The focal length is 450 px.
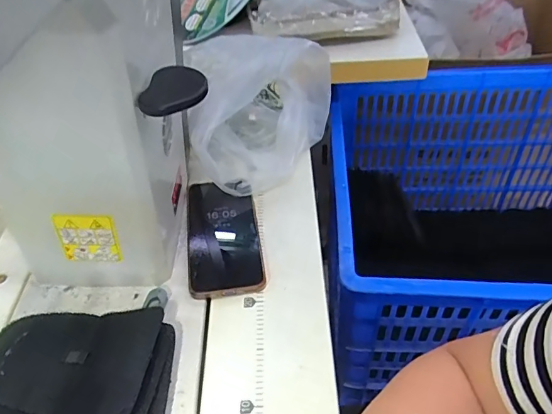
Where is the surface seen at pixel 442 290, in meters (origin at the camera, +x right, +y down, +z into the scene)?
(0.184, 0.092, 0.495)

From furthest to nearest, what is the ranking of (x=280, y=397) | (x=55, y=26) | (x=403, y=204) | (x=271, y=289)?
(x=403, y=204)
(x=271, y=289)
(x=280, y=397)
(x=55, y=26)

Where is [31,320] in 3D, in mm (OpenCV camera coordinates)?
(-219, 102, 402)

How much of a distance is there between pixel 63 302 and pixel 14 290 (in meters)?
0.051

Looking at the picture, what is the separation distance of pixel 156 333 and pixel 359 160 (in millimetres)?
640

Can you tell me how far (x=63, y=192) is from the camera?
1.144 ft

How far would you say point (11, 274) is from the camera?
44.5 cm

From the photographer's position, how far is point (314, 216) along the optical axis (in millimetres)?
508

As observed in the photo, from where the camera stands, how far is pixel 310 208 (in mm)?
517

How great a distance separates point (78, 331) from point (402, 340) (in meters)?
0.409

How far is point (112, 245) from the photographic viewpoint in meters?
0.395

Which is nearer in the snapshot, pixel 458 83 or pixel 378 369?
pixel 378 369

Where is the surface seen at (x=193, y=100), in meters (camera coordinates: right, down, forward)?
(-0.059, -0.076, 0.321)

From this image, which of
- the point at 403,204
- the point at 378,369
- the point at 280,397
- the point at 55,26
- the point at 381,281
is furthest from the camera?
the point at 403,204

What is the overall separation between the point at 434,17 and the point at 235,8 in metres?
0.843

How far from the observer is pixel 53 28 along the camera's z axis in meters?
0.249

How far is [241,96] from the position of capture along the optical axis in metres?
0.527

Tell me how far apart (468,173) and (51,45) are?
874mm

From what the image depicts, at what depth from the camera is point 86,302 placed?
0.428 metres

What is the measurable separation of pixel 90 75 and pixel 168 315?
235mm

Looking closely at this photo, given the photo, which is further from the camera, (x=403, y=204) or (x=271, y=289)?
(x=403, y=204)

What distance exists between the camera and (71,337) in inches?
15.39

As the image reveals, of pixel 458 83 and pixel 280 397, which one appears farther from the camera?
pixel 458 83
